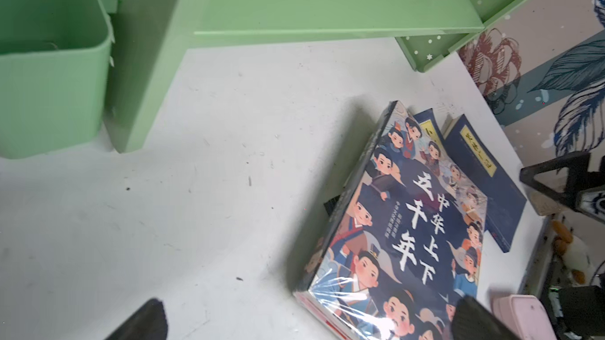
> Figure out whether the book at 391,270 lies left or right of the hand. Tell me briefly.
Relative to my fingers, the book at 391,270 is on my right.
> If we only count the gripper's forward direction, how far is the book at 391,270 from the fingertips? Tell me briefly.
Looking down the gripper's axis, the fingertips are behind the book at 391,270 by 125 mm.
